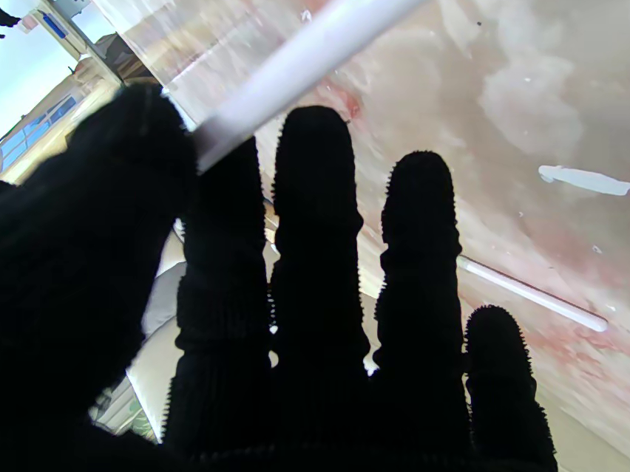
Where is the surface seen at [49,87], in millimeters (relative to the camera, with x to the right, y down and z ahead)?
(-1418, -790, 2129)

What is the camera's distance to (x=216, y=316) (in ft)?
0.348

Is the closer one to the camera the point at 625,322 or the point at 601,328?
the point at 625,322

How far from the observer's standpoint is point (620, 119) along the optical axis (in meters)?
0.134

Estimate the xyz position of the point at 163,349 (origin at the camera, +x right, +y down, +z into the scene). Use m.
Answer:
(-0.254, 0.191, 0.664)

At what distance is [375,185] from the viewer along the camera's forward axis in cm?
33.2

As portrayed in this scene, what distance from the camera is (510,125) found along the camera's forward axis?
17.2 cm

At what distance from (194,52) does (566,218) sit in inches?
15.32

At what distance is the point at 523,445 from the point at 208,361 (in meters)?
0.093

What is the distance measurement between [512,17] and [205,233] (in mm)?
120

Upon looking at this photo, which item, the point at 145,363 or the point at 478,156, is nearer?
the point at 478,156

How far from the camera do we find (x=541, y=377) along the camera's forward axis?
39.0 cm

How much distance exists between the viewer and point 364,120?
263mm

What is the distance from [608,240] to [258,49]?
0.253 m

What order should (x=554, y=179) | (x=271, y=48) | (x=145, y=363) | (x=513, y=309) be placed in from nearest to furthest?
1. (x=554, y=179)
2. (x=271, y=48)
3. (x=513, y=309)
4. (x=145, y=363)

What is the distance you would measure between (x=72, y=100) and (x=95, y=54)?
418 mm

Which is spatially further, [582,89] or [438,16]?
[438,16]

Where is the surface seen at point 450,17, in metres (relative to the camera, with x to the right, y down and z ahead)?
(0.050, -0.081, 0.153)

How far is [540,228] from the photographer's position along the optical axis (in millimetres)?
211

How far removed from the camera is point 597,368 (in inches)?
11.36

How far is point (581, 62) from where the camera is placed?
0.129 metres

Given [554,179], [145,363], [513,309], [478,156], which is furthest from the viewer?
[145,363]

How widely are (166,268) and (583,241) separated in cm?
75.9
